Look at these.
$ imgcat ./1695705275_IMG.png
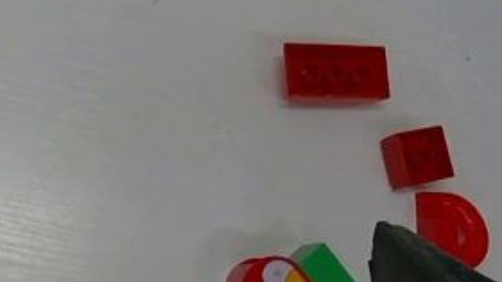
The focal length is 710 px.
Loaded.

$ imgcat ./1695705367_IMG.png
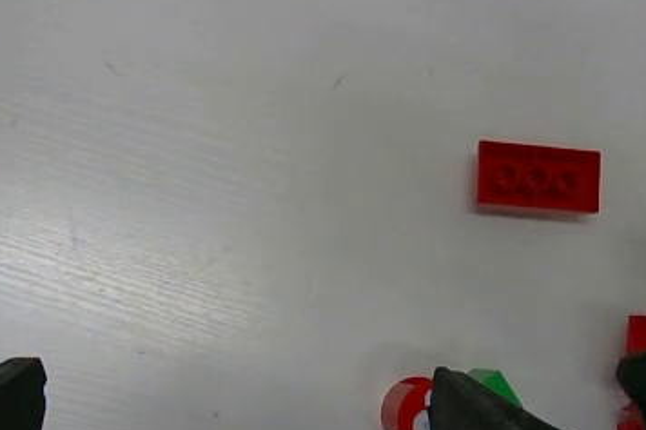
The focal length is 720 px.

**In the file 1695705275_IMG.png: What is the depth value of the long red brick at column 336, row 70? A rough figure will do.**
16 in or so.

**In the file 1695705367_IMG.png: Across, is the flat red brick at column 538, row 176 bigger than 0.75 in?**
yes

